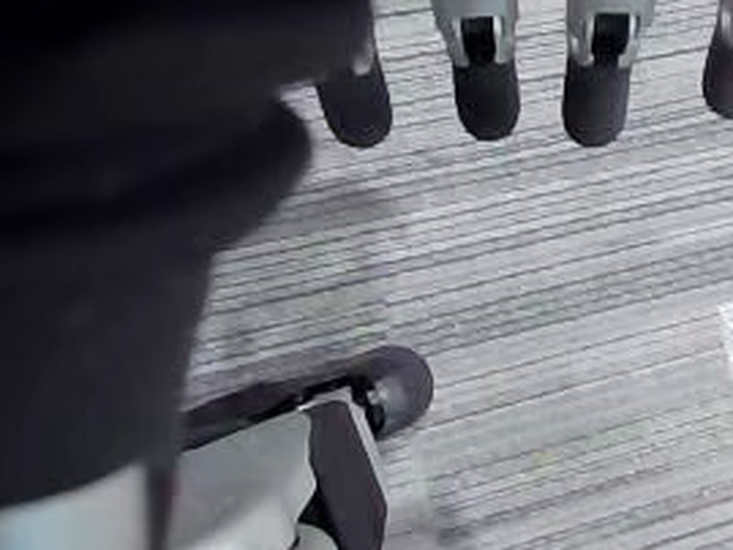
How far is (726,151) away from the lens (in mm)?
575

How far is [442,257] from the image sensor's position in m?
0.561

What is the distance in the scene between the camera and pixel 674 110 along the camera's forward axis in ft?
1.879

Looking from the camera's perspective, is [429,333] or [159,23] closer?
[159,23]

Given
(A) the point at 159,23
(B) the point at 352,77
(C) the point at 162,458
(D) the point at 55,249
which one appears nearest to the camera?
(A) the point at 159,23

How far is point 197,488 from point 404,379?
0.277 metres

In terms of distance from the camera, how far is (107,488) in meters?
0.115

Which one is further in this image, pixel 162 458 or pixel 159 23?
pixel 162 458

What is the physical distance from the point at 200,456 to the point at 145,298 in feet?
0.694

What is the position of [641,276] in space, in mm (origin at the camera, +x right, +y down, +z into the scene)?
(188, 1, 570)

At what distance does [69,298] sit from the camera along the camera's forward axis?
92 millimetres

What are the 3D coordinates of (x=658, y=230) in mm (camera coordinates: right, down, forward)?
(200, -31, 571)

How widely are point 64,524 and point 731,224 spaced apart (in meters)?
0.549

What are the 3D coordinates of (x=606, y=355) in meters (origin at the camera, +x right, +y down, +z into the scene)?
(0.161, 0.055, 0.567)

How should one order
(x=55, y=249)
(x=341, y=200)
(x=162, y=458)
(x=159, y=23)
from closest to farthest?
1. (x=159, y=23)
2. (x=55, y=249)
3. (x=162, y=458)
4. (x=341, y=200)

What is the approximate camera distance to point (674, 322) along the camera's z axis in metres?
0.570

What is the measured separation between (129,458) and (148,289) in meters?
0.030

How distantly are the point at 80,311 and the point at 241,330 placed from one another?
457mm

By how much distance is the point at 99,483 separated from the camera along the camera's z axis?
11.4 cm

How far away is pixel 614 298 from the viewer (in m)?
0.569

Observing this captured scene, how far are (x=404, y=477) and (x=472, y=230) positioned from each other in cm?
16.5

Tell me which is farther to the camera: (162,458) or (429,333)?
(429,333)

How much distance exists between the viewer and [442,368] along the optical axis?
56.0 cm
